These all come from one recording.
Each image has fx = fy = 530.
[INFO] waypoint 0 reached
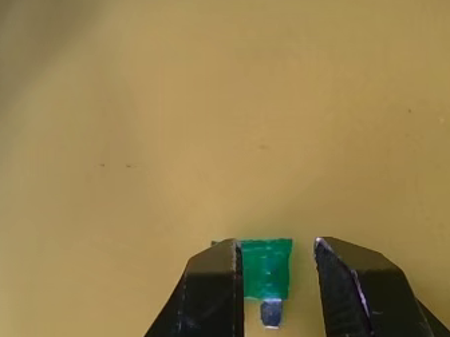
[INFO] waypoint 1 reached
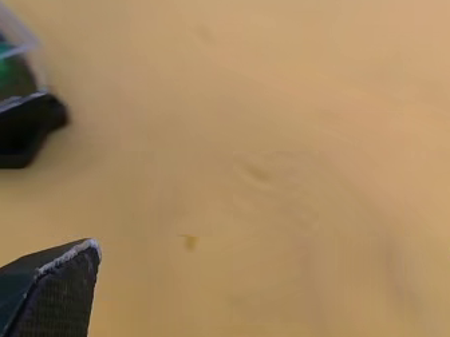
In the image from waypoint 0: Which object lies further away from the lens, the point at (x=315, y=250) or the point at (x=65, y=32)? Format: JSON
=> {"value": "point at (x=65, y=32)"}
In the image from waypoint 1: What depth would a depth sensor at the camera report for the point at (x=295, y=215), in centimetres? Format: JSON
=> {"value_cm": 18.8}
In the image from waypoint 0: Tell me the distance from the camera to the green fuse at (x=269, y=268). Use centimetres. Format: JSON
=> {"value_cm": 10.4}
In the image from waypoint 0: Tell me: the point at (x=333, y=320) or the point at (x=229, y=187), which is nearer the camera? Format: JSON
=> {"value": "point at (x=333, y=320)"}
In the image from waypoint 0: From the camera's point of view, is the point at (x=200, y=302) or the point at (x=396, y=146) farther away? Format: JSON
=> {"value": "point at (x=396, y=146)"}
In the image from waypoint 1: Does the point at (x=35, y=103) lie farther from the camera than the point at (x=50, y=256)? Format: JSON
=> {"value": true}
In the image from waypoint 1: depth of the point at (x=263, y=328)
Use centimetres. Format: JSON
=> {"value_cm": 15.9}
